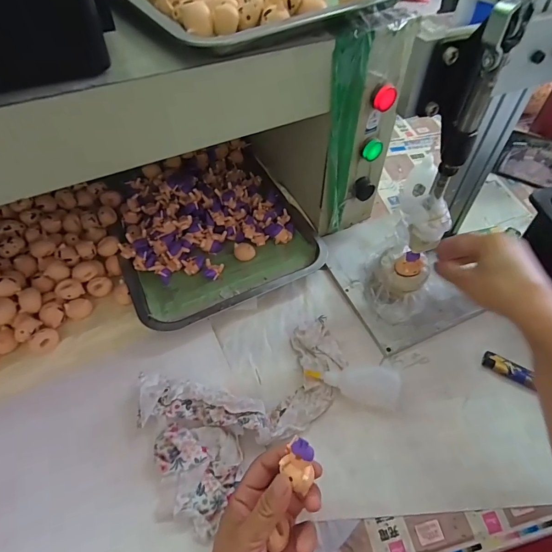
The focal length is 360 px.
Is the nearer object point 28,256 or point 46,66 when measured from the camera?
point 46,66

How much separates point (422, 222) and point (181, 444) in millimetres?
329

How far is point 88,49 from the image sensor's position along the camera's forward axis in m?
0.27

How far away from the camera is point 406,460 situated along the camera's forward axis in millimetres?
372

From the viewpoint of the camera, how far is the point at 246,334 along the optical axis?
0.46 m

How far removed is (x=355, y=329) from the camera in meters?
0.47

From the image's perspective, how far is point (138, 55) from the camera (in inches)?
11.75

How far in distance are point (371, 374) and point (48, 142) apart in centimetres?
60.7

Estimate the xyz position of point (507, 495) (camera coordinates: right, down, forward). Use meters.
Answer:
(0.228, 0.216, 0.349)

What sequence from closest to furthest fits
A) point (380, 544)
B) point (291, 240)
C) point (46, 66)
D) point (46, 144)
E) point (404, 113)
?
point (46, 66) → point (404, 113) → point (380, 544) → point (291, 240) → point (46, 144)

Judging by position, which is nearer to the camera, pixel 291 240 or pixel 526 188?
pixel 291 240

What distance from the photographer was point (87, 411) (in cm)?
42.6

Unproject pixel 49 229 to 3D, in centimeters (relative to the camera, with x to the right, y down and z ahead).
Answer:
(-29.7, -6.1, 48.7)

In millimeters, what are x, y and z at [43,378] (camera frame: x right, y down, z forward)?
(-268, 118, 432)

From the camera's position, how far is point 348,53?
343 mm

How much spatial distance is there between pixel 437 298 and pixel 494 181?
0.31 metres

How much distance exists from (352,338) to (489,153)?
0.28m

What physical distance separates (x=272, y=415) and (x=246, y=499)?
89mm

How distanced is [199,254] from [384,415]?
1.037ft

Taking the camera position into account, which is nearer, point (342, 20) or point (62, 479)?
point (342, 20)

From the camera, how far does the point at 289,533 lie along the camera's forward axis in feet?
1.01

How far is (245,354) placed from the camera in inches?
17.42

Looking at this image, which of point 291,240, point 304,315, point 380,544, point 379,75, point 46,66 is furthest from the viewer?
point 291,240
